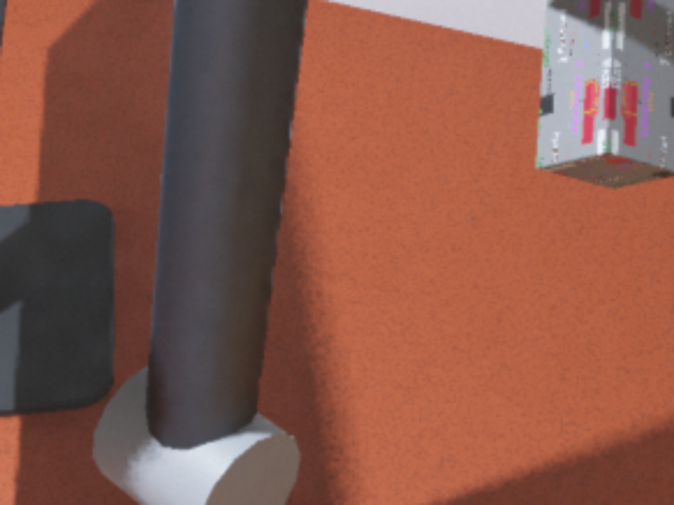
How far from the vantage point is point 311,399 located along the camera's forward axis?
936 mm

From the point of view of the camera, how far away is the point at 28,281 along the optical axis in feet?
3.326

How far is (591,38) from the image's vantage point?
32.56 inches

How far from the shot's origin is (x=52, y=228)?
106.0cm

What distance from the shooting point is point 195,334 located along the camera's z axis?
0.647 m

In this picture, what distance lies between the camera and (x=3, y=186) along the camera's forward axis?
1.116 metres
